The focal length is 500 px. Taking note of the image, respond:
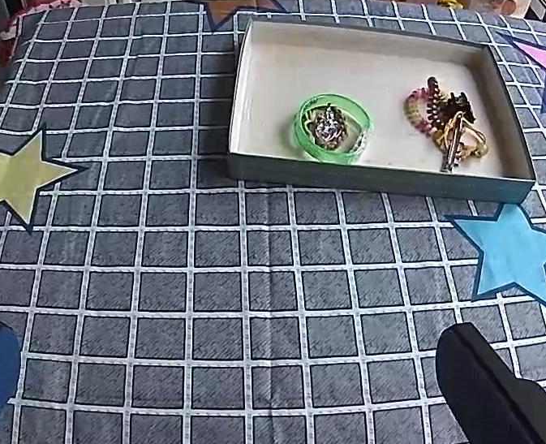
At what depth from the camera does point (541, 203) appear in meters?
0.45

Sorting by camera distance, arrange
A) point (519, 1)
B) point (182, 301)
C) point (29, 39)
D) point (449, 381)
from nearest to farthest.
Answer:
point (449, 381) → point (182, 301) → point (29, 39) → point (519, 1)

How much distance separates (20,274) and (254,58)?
33.8 centimetres

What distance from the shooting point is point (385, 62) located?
1.795 feet

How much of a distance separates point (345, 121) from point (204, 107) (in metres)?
0.14

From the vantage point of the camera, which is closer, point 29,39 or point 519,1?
point 29,39

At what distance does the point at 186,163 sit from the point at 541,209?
13.81 inches

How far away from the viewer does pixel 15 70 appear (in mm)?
517

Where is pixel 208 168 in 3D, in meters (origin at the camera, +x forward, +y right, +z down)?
(0.453, -0.059, -0.049)

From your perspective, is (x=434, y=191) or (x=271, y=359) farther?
(x=434, y=191)

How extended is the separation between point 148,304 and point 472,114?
36.1 centimetres

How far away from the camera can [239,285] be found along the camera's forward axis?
0.39 metres

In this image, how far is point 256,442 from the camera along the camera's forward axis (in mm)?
325

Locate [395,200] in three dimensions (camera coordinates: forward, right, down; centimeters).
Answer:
(44.4, 11.1, -1.9)

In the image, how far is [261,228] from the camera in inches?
16.56

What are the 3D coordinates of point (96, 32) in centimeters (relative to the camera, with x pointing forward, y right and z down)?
(56.2, -21.8, -23.5)

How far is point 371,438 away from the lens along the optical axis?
1.081 feet

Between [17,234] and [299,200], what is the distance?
25.3cm

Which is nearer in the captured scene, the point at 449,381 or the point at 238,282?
the point at 449,381

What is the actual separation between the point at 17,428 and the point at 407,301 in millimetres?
315

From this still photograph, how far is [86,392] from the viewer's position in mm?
334

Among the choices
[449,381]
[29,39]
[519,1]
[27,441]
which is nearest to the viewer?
[449,381]

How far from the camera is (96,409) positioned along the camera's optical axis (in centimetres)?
32.7
